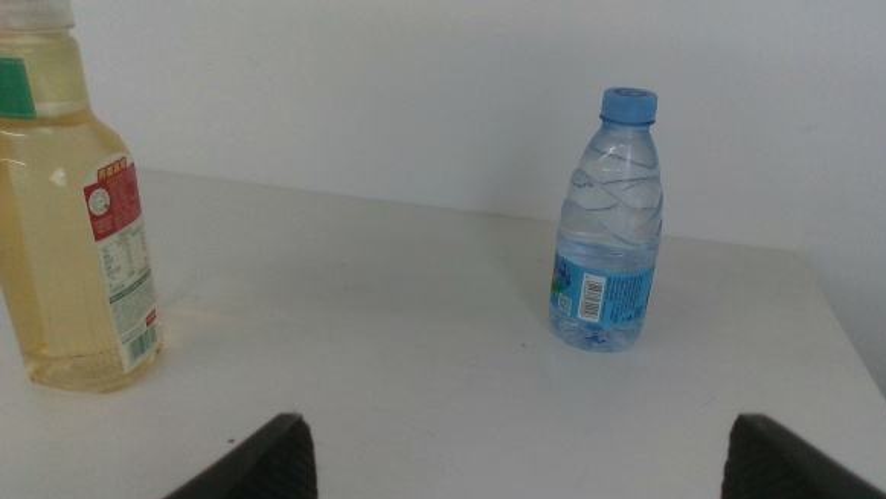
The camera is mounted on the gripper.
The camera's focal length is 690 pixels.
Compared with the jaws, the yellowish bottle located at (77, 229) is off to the left.
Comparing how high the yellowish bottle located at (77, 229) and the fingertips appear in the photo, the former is higher.
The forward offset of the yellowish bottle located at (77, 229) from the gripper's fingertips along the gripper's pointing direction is 0.221 metres.
